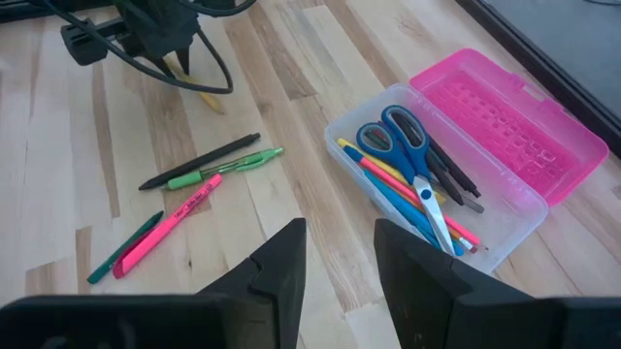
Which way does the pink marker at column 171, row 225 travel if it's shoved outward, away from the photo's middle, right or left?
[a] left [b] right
a
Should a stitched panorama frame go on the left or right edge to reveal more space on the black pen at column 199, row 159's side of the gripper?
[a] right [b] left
b
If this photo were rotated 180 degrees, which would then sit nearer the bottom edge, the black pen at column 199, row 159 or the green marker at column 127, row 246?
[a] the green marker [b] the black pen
b
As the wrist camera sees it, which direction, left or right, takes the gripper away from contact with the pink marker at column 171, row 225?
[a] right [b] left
a
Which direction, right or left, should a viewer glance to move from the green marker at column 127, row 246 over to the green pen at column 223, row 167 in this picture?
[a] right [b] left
a
